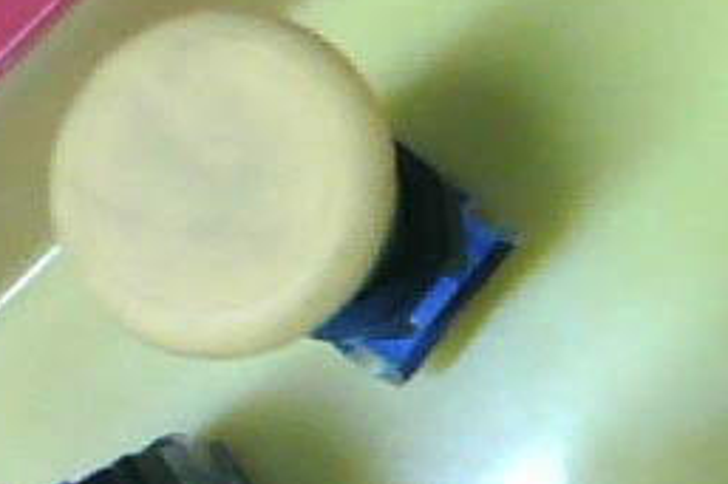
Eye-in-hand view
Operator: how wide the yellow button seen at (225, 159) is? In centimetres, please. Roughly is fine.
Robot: The yellow button seen at (225, 159) is roughly 4 cm across.
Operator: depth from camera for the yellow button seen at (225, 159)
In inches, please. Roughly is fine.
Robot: Seen from the camera, the yellow button seen at (225, 159) lies at a depth of 6 in.
